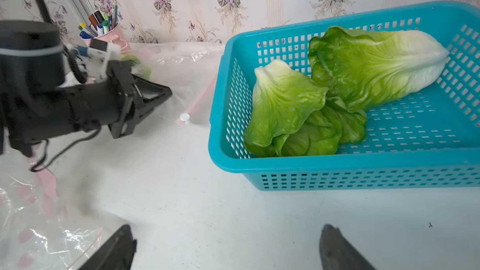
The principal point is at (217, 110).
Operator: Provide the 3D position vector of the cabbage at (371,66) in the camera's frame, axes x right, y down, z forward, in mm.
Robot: (202, -54, 308)
